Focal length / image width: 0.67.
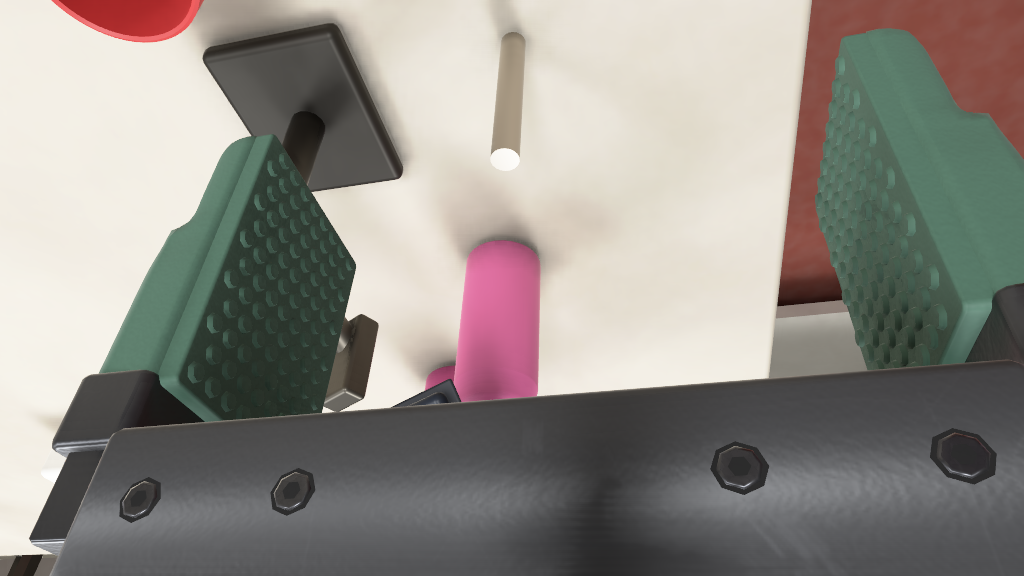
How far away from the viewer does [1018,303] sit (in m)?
0.070

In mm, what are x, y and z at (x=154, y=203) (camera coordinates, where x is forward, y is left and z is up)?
(718, 372, 88)

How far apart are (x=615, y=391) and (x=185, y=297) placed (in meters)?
0.067

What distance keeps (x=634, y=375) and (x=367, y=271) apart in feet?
1.285

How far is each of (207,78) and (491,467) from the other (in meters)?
0.621

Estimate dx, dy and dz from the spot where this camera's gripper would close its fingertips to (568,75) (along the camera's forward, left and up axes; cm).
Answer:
(44.8, -3.9, 15.5)

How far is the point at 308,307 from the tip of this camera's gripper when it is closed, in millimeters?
53

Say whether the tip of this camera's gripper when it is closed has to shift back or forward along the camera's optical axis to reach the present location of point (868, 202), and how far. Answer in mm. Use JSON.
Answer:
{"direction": "back", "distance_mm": 29}

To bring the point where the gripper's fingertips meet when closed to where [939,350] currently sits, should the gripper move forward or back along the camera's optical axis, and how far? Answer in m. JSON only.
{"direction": "back", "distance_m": 0.048}

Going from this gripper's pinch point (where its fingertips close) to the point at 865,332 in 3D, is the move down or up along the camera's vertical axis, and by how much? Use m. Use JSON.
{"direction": "down", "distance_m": 0.029}

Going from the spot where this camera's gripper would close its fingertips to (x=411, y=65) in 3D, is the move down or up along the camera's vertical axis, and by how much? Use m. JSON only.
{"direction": "up", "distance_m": 0.163}

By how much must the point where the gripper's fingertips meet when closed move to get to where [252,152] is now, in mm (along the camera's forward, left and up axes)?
(-7, 54, 2)

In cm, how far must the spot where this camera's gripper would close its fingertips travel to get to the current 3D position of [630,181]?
55.4

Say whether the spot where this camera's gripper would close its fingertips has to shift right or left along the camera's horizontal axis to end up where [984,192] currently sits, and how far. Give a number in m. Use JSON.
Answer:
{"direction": "right", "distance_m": 0.047}

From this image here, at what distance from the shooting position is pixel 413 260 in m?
0.773

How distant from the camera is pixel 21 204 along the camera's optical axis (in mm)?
728

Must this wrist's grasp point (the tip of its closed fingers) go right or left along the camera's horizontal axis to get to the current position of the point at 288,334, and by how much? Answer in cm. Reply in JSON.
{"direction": "left", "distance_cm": 4.7}

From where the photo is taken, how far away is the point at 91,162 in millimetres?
677

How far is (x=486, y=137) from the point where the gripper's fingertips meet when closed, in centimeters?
51.7

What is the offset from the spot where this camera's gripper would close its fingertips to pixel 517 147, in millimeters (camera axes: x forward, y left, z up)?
(339, 4, 73)
